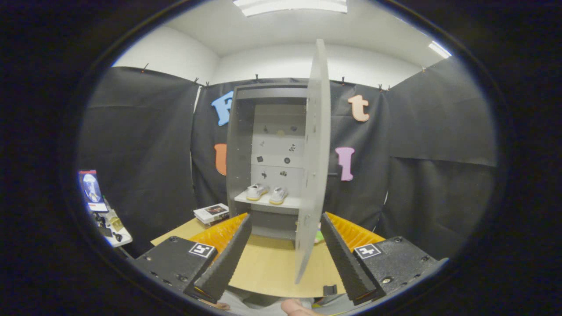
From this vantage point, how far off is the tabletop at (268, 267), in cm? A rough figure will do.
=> about 51 centimetres
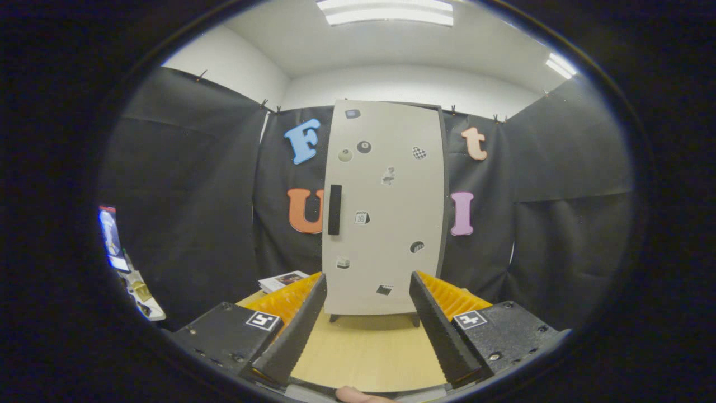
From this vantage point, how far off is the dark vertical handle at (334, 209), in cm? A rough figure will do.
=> about 46 centimetres
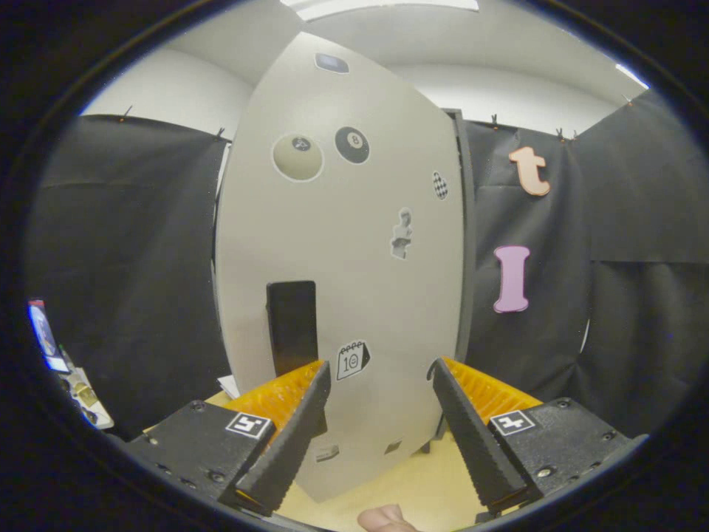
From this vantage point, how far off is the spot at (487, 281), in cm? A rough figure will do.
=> about 86 centimetres
